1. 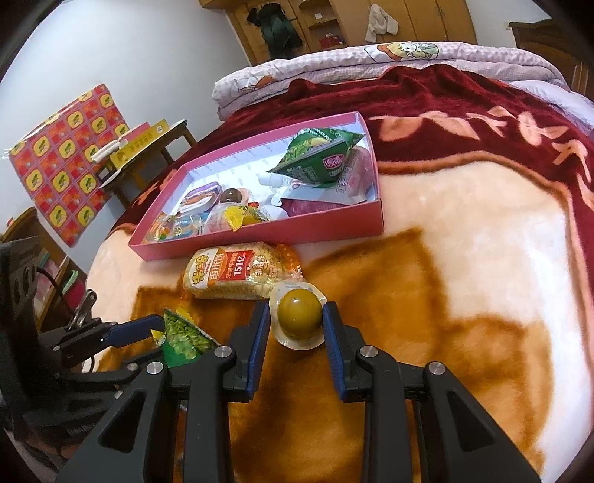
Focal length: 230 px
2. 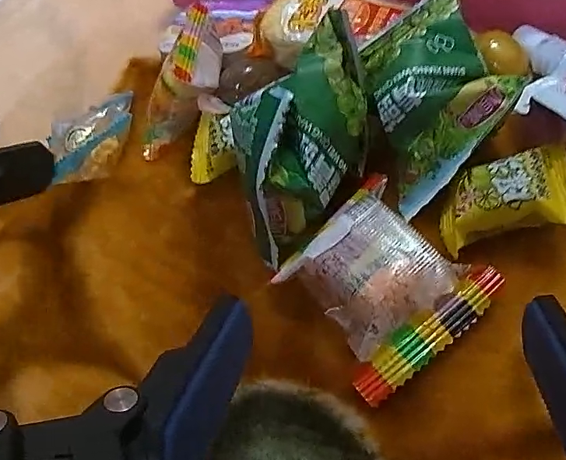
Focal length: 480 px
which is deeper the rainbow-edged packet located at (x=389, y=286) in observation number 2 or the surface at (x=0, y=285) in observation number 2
The surface at (x=0, y=285) in observation number 2
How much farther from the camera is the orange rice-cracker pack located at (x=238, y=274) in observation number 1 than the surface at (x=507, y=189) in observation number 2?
2.6 cm
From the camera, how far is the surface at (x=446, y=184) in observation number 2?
14.2 cm
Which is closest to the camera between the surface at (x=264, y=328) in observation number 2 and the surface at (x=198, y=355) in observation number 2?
The surface at (x=198, y=355) in observation number 2
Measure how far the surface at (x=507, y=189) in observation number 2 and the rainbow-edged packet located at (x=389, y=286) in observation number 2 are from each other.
4.4 cm
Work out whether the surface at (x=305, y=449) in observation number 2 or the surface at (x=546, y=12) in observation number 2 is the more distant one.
The surface at (x=546, y=12) in observation number 2
